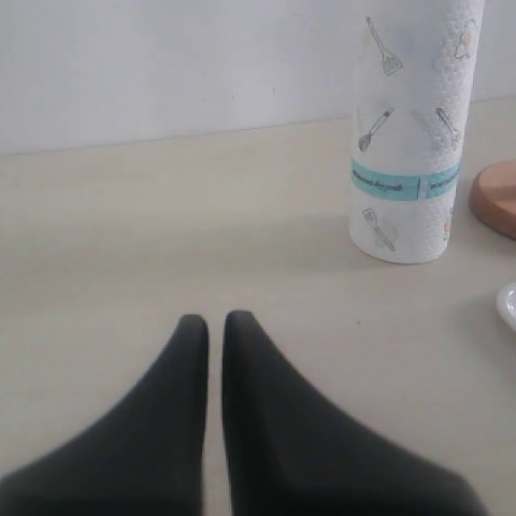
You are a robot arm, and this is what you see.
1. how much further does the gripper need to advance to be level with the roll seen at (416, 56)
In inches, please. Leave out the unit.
10.0
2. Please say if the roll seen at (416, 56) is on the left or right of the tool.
right
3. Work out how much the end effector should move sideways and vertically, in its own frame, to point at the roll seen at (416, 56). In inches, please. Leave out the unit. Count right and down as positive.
4.9, -2.3
